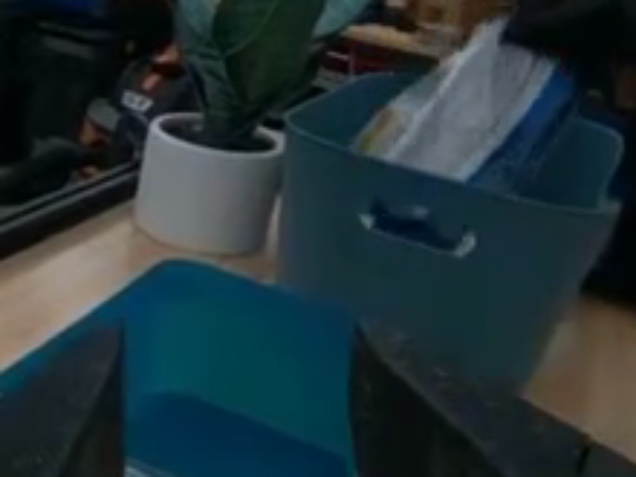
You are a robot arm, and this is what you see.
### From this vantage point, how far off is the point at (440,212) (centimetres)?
50.0 cm

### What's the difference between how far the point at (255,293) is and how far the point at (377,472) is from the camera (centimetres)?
34.6 cm

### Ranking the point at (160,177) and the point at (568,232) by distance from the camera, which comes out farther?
the point at (160,177)

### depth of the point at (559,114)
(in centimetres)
54.7 cm

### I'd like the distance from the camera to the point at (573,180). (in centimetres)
72.0 cm

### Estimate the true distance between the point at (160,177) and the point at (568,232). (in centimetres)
27.9 cm

